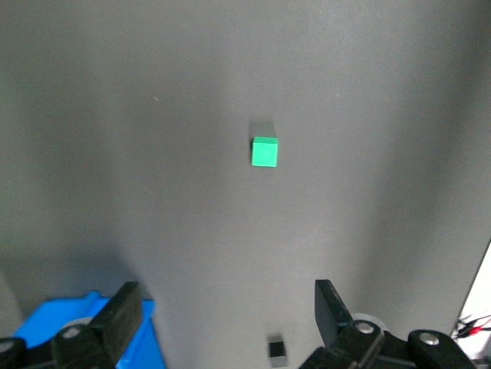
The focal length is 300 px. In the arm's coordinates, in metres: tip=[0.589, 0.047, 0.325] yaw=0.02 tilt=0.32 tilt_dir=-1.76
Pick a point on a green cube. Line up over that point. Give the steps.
Green cube: at (265, 146)
Going straight down, the gripper lands at: (253, 151)
Gap right in the image ≈ 0.017 m
Gap up in the image ≈ 0.008 m
Image right, in the arm's axes = (cos(yaw), sin(yaw)) = (cos(0.02), sin(0.02)) = (1.000, 0.020)
Image up, in the arm's axes = (-sin(yaw), cos(yaw)) = (-0.020, 1.000)
Move = gap right · image right + gap up · image up = 0.017 · (1.000, 0.020) + 0.008 · (-0.020, 1.000) = (0.017, 0.008) m
New position = tip + move = (0.589, 0.047) + (0.017, 0.008) = (0.606, 0.055) m
Length of the move = √(0.017² + 0.008²) = 0.019 m
Lined up to begin with (within 0.02 m)? 0.019 < 0.02, so yes
